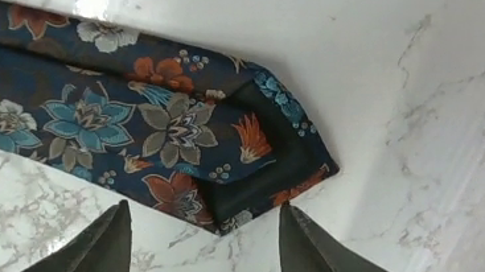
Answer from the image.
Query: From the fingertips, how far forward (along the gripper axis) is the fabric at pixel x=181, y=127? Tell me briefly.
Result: Close to 6.2 cm.
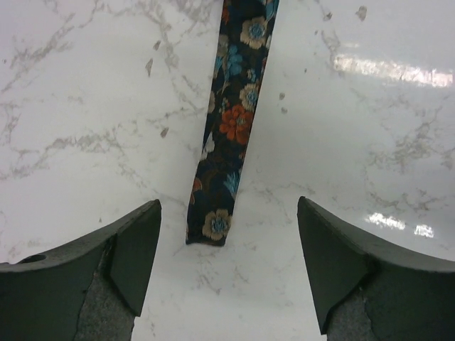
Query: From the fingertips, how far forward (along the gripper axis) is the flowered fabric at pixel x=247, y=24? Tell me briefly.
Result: Close to 15.0 cm.
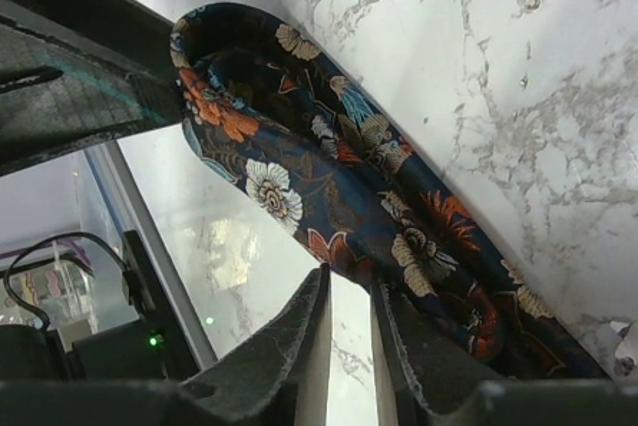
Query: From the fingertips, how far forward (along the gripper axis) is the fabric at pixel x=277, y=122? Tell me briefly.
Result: Close to 5.0 cm.
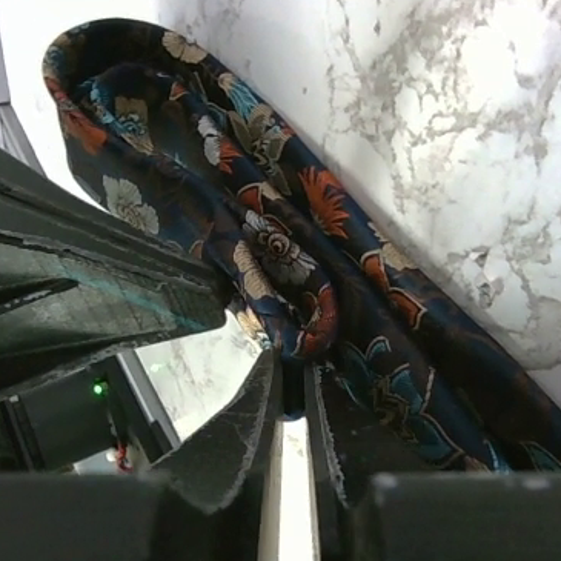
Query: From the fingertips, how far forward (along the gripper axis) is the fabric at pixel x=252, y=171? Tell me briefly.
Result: Close to 4.8 cm.
